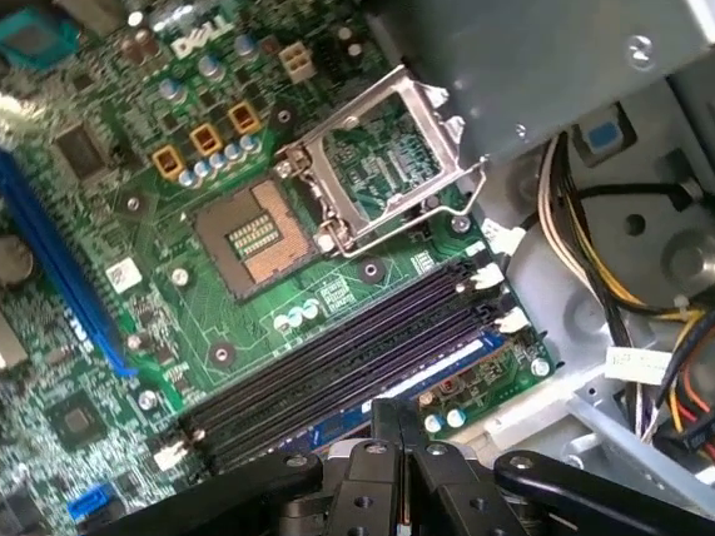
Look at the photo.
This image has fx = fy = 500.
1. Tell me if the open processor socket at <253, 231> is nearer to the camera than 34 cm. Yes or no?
yes
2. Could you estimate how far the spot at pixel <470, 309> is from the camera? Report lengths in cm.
20.9 cm
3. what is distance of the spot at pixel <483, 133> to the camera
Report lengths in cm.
17.3 cm
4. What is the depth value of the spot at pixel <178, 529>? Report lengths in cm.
8.3 cm
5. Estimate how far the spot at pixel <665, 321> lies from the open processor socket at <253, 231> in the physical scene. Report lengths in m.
0.180 m
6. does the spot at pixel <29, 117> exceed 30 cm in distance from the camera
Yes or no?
no
